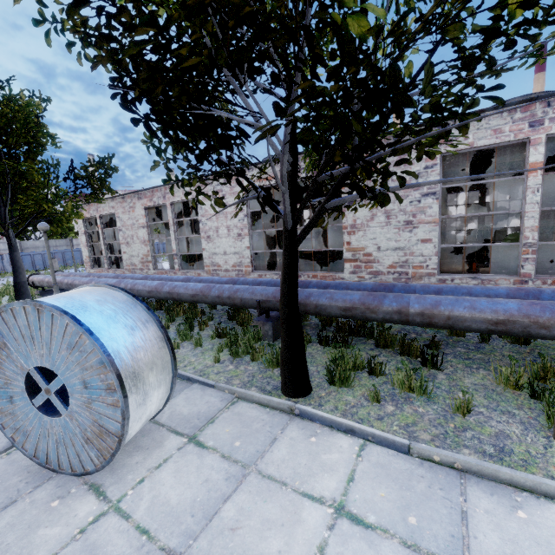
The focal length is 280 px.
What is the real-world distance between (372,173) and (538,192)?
4384 millimetres

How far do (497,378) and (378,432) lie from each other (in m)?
2.65

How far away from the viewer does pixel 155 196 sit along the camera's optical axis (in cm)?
1302

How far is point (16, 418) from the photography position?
3277 mm

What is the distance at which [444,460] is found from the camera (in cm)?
297

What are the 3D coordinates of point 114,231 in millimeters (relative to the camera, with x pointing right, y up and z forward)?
(-11142, 3179, 19016)

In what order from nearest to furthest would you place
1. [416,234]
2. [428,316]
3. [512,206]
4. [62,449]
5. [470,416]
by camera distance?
[62,449]
[470,416]
[428,316]
[416,234]
[512,206]

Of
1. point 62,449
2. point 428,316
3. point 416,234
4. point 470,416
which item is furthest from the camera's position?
point 416,234

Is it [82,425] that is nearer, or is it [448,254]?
[82,425]

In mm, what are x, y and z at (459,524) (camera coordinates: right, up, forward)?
(1574, -2138, 2404)

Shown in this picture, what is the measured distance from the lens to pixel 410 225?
25.2 feet

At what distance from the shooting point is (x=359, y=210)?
8320mm

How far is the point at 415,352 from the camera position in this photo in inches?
211

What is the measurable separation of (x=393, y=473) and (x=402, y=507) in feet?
1.24

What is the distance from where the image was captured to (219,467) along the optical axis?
125 inches

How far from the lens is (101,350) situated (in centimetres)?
272

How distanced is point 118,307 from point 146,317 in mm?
333

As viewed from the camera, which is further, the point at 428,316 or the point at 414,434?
the point at 428,316

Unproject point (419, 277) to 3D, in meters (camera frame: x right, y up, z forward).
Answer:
(3.98, 0.01, 7.79)

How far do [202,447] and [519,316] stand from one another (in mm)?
4852

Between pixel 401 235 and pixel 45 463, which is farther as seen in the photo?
pixel 401 235

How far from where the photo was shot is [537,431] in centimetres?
337

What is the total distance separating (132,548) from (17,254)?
38.1 feet
